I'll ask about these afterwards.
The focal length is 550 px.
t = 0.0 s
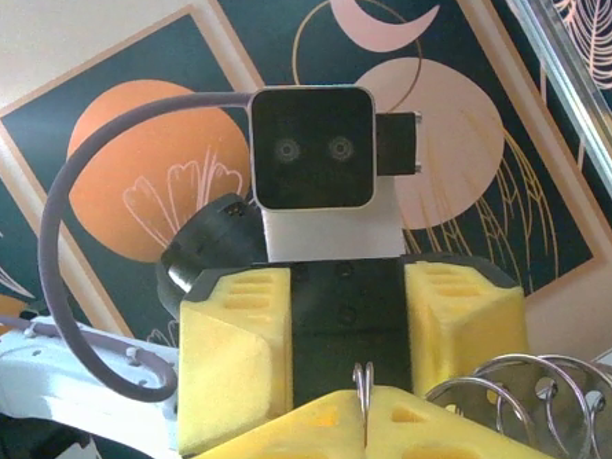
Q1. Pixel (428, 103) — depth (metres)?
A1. 0.791 meters.

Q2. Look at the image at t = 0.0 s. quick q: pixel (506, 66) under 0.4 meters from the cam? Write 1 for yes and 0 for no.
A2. 0

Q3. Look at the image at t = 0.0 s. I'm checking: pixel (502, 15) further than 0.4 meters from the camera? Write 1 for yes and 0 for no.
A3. 1

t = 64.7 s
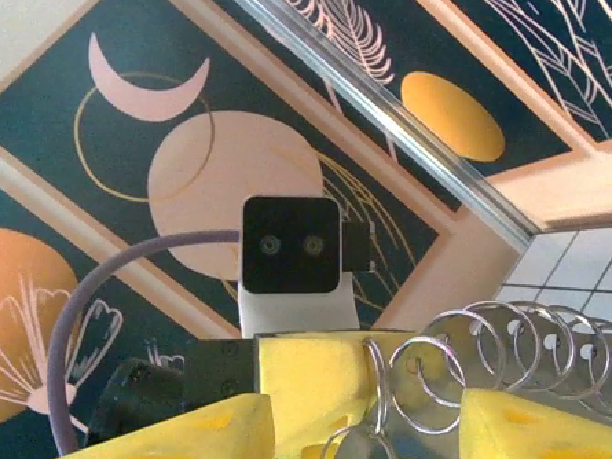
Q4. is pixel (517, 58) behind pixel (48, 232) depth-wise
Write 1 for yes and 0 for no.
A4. 0

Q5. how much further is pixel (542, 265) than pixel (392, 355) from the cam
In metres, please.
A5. 0.608 meters.

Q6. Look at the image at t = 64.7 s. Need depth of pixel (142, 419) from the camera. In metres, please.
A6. 0.265 meters.

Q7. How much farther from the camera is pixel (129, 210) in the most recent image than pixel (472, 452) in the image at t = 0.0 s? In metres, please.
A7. 0.712 meters.

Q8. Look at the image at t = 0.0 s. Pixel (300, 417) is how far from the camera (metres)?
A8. 0.080 meters.

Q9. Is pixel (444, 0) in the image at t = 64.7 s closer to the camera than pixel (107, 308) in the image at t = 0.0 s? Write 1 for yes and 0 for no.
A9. 1

